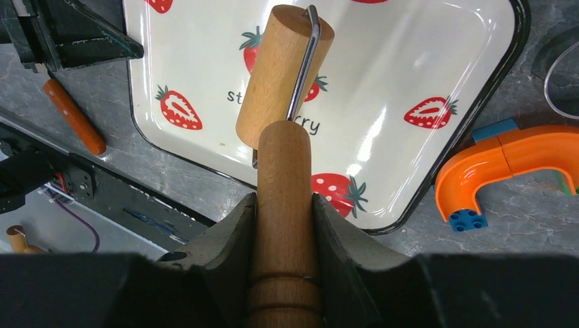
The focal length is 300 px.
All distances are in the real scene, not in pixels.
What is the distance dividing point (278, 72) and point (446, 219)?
0.211m

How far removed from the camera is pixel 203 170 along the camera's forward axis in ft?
1.332

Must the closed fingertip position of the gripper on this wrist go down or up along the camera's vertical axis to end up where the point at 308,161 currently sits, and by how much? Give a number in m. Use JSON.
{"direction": "up", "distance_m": 0.019}

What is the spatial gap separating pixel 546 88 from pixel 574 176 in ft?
0.238

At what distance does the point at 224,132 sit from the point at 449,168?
244mm

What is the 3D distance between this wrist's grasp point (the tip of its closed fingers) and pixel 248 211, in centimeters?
3.5

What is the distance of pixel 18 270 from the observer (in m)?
0.033

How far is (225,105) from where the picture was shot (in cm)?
33.5

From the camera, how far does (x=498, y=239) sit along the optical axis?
12.44 inches

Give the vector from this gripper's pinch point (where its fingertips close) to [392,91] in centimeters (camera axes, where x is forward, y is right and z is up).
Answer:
(12.2, 9.8, 8.5)

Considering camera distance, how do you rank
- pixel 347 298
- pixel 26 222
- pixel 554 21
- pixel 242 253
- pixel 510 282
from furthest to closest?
pixel 26 222
pixel 554 21
pixel 242 253
pixel 347 298
pixel 510 282

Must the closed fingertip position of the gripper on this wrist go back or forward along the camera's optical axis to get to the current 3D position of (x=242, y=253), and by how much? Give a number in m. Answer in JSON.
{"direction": "back", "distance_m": 0.048}

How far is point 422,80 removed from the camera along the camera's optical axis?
26.0 cm

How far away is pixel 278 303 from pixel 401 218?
276 mm

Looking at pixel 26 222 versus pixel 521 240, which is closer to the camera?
pixel 521 240

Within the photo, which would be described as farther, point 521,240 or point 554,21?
point 521,240

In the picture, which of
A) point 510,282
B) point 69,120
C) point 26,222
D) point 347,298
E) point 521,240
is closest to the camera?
point 510,282

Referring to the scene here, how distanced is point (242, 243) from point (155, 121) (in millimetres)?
338

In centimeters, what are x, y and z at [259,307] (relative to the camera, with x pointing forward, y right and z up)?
(9.7, -1.0, -4.7)

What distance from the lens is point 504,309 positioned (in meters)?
0.030

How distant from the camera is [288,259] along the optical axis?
106mm

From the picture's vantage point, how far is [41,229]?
668 millimetres

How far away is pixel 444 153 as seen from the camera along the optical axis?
279mm

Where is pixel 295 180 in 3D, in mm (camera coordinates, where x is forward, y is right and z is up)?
(132, 3, -7)

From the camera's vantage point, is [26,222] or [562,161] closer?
[562,161]

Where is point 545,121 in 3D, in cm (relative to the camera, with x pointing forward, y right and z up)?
(24.6, 21.7, 3.6)

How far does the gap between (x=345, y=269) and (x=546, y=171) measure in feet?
0.967
